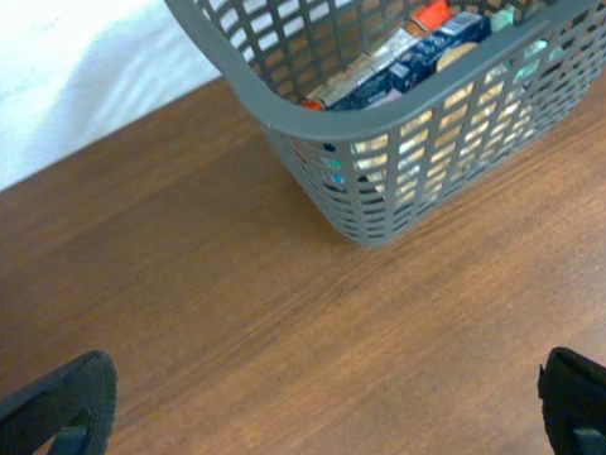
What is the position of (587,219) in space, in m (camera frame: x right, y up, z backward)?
(0.331, 0.010, -0.444)

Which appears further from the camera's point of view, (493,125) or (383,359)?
(383,359)

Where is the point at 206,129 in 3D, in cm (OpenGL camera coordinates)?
(-14.0, 14.4, -61.8)

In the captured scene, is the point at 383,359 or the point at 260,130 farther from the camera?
the point at 260,130

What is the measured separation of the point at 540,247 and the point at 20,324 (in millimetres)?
625

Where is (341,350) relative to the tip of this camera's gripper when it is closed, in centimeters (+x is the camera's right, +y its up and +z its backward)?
(3.4, -9.8, -34.1)

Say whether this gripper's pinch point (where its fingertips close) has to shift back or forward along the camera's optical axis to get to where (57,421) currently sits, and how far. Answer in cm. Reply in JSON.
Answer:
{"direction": "back", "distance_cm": 1.9}

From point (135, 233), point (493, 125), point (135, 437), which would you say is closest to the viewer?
point (493, 125)

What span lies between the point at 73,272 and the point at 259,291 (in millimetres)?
248

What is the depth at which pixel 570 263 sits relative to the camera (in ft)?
1.398

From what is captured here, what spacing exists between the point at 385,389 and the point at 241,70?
1.074ft

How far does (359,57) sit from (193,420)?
0.473 m

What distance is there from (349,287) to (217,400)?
0.183 meters

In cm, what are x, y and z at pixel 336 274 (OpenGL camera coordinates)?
(4.0, -5.5, -47.6)

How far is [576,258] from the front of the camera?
0.428m

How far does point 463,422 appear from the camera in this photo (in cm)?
38.1

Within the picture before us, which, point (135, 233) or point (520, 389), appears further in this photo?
point (135, 233)

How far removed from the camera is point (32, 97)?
56.3 cm

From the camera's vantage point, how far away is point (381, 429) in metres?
0.394

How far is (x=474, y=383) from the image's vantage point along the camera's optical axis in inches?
15.53

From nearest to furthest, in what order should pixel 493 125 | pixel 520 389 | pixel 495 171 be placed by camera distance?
pixel 493 125
pixel 520 389
pixel 495 171

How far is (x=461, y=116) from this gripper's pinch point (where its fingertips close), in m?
0.256

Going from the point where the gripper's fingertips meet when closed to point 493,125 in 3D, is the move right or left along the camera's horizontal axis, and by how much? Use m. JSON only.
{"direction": "right", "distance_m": 0.156}

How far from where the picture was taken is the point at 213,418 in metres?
0.431

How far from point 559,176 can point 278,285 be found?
1.206 ft

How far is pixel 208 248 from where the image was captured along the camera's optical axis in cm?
52.5

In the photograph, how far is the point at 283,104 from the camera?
9.21 inches
